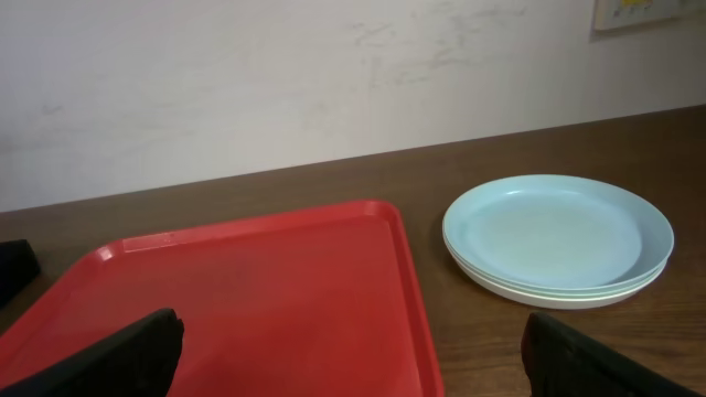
[INFO] end effector to the red tray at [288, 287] axial: 21.8 cm.
[INFO] the red tray left/right of gripper: Left.
